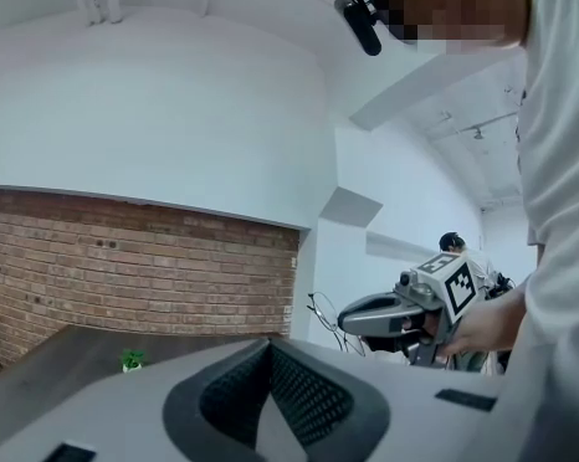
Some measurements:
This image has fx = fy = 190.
Prompt: What's the camera's distance to the point at (344, 128)?
Response: As far as I can tell, the point at (344, 128) is 106.8 cm from the camera.

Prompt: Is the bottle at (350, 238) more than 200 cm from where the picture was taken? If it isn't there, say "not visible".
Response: not visible

